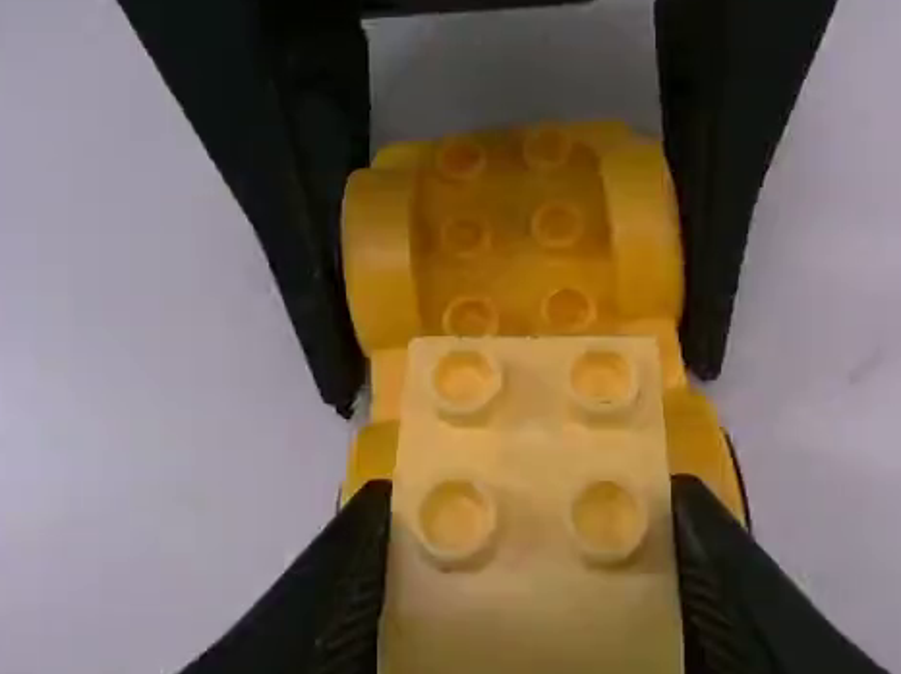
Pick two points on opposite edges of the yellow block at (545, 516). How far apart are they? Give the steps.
Physical span ≈ 3.1 cm
Edge pixels: (393, 516), (669, 516)
Span in the image = 669 − 393 = 276 px
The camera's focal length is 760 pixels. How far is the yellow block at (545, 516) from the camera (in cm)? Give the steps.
Distance from the camera = focal length × physical span / span in the image = 760 × 3.1 / 276 = 8.5 cm
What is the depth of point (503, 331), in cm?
11.8
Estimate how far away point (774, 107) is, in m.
0.107
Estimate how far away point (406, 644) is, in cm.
7.8
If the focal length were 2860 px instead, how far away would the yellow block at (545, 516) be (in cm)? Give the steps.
Distance from the camera = focal length × physical span / span in the image = 2860 × 3.1 / 276 = 32.1 cm
